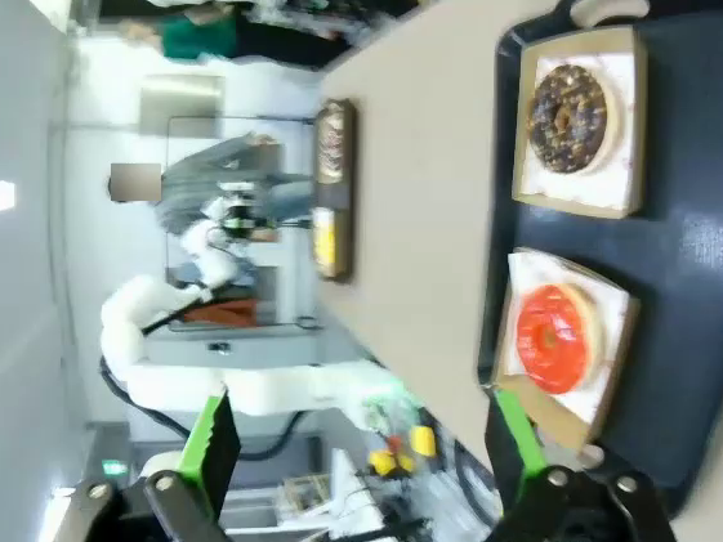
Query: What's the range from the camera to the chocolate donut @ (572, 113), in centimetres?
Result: 32.8cm
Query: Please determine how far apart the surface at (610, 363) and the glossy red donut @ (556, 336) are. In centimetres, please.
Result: 5.3cm
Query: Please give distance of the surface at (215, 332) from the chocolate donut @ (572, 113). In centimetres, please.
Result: 421.4cm
